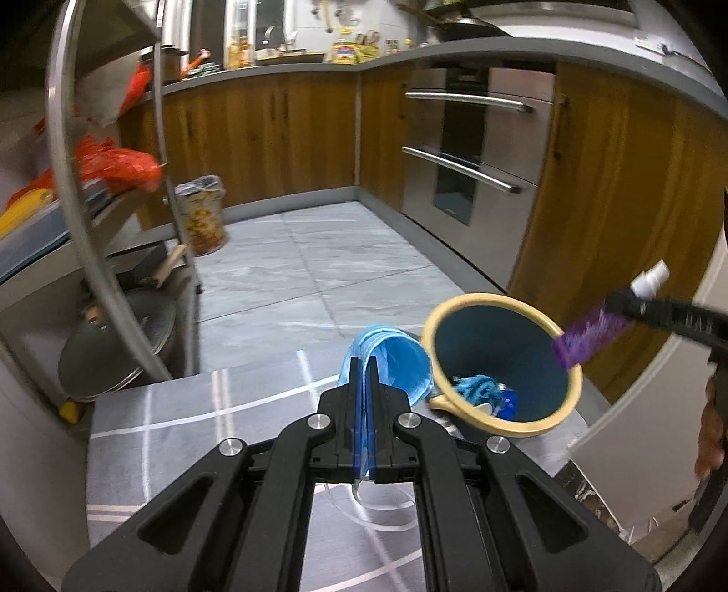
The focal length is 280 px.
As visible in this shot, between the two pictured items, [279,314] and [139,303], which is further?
[279,314]

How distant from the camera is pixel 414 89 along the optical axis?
792mm

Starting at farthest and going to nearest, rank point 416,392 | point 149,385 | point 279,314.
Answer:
point 279,314
point 149,385
point 416,392

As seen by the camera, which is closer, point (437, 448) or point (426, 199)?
point (437, 448)

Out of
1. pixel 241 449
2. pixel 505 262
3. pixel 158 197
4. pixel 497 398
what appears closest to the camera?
pixel 241 449

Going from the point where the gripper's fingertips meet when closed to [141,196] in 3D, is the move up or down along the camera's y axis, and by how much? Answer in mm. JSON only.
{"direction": "up", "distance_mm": 229}

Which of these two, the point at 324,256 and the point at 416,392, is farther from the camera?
the point at 324,256

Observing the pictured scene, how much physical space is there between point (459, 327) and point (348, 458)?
1.411ft

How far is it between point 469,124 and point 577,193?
381 millimetres

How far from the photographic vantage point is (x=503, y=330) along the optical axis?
1.523ft

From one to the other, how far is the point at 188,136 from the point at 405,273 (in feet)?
3.840

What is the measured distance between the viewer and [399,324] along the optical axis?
78.1cm

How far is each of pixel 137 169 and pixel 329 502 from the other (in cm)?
58.1

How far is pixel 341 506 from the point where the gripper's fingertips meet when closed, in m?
0.206

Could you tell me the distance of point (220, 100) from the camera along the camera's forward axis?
92.4 centimetres

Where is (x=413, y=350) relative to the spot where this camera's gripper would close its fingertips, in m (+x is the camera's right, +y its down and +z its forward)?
(0.026, -0.009, 0.006)

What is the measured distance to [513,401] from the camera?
393mm

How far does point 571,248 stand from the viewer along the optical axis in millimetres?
482

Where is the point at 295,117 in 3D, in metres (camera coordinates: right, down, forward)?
(-0.316, -0.877, 1.133)

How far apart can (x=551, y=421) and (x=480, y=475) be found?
29.8 cm

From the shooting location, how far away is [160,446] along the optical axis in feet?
0.828

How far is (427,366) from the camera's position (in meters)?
0.136

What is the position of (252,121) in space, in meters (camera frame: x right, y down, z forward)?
(-0.512, -0.833, 1.057)

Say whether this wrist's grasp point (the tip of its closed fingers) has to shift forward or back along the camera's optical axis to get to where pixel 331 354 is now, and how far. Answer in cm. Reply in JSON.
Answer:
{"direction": "forward", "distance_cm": 26.4}

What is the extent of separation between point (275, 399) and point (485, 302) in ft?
1.198

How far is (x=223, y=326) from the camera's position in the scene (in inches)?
29.65

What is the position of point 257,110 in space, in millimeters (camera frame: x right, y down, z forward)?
(-486, -878, 1034)
